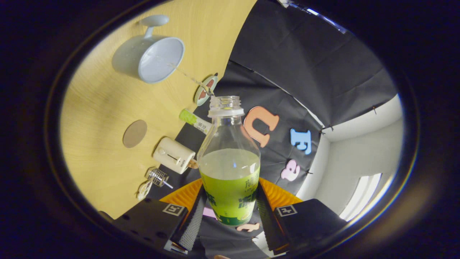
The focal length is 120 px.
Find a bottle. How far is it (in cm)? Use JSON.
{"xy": [229, 153], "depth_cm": 9.9}
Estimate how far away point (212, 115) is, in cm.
10.5
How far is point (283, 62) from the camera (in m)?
0.712
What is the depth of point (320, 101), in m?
0.883
